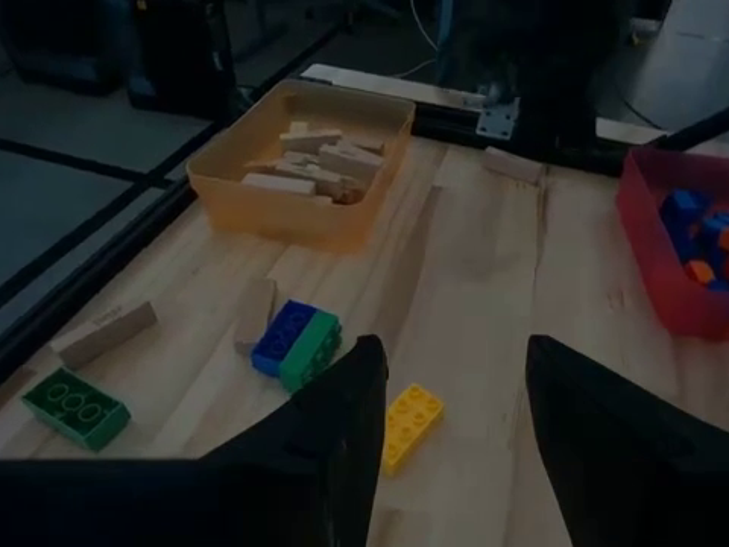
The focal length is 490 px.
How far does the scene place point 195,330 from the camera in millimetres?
441

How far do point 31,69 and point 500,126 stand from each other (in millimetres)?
2757

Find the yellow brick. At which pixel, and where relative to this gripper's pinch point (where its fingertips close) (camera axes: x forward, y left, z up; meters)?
[413, 426], offset (0.245, -0.014, -0.090)

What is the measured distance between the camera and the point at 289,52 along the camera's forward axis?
3.14 metres

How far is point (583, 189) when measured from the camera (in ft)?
2.04

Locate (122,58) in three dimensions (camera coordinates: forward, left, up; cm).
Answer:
(241.0, 111.9, 100.1)

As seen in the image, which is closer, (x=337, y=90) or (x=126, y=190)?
(x=337, y=90)

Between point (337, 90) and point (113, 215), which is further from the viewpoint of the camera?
point (113, 215)

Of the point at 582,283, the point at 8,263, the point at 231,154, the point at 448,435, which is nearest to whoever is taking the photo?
the point at 448,435

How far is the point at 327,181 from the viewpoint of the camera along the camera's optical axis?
55.0 cm

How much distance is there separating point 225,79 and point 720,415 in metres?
2.44

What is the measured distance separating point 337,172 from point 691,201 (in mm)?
406

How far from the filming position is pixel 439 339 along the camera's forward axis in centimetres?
43.6

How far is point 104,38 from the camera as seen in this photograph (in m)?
2.43

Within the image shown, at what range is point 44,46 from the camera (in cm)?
251.4

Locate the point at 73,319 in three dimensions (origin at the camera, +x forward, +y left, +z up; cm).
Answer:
(44.7, 24.8, -4.0)

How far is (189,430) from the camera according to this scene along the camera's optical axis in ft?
1.22

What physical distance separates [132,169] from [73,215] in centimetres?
33.0
